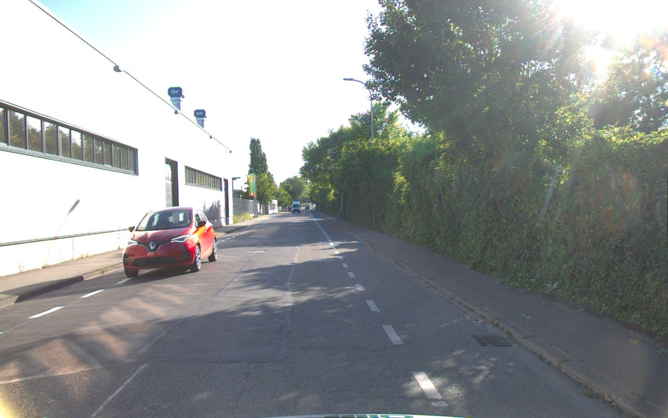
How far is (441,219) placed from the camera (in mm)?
16997

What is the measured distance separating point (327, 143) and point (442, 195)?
42.3m

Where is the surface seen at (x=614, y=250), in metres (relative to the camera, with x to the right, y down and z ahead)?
(3.82, 0.59, 7.80)

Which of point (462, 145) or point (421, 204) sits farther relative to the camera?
point (421, 204)

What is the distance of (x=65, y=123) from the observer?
1786cm

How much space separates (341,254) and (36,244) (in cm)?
895

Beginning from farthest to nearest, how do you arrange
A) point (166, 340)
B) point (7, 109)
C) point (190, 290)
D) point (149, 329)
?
point (7, 109), point (190, 290), point (149, 329), point (166, 340)

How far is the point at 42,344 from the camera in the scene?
6.63m

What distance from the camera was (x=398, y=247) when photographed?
64.8 feet

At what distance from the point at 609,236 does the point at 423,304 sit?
2894 mm

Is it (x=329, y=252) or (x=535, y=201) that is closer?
(x=535, y=201)

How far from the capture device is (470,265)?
43.0 feet

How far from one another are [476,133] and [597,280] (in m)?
4.94

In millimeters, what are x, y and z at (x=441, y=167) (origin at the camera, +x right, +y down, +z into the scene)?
(2950, -1062, 16210)

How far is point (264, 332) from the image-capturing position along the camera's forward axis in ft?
22.4

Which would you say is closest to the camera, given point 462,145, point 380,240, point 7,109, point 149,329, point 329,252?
point 149,329

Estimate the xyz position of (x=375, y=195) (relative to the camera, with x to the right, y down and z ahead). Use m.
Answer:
(2.08, -0.57, 32.55)

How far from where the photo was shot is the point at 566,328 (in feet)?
22.3

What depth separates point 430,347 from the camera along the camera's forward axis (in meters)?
6.23

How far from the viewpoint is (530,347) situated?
6463 millimetres

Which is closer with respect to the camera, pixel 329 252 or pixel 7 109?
pixel 7 109

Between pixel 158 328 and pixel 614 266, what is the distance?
617 cm

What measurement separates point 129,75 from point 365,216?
19.2 meters
